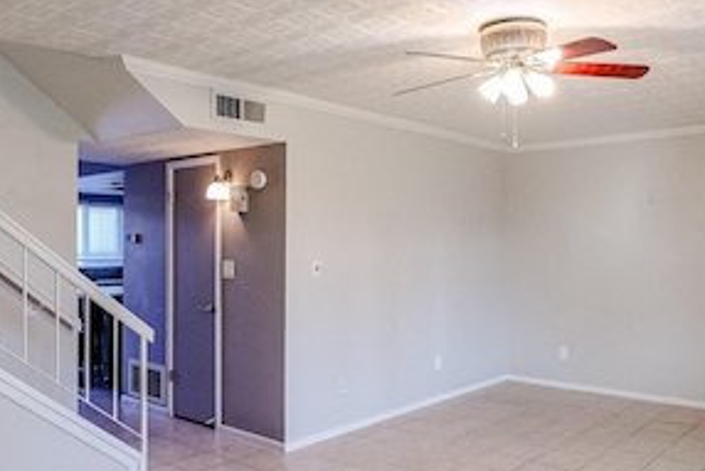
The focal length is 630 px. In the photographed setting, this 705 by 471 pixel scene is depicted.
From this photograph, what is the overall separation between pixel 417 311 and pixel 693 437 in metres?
2.53

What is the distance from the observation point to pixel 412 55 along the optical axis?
3446mm

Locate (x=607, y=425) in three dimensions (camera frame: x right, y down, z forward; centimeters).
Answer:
(220, 162, 519)

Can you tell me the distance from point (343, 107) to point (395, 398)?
2.61 metres

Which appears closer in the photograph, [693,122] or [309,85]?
[309,85]

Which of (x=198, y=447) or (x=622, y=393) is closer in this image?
(x=198, y=447)

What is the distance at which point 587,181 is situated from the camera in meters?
6.29

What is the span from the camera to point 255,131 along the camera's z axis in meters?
4.64

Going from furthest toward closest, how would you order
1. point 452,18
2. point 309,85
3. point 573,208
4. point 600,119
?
point 573,208 > point 600,119 > point 309,85 > point 452,18

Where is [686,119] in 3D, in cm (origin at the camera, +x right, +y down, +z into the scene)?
(291, -100, 525)

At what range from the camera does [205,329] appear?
560cm

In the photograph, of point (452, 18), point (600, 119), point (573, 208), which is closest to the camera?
point (452, 18)

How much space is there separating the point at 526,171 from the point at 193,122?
3.89 m

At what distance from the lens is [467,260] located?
21.2 ft

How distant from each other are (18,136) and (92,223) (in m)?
5.02

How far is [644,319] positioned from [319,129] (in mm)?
3597

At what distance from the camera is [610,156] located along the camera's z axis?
6.12 metres

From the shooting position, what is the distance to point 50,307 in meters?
4.74

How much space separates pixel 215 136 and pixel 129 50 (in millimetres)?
1005

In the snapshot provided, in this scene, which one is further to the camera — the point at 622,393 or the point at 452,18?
the point at 622,393

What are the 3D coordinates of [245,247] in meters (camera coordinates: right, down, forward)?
(-0.83, 0.11, 5.23)

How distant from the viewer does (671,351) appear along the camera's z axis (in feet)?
18.8

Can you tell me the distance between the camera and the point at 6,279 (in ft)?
15.1
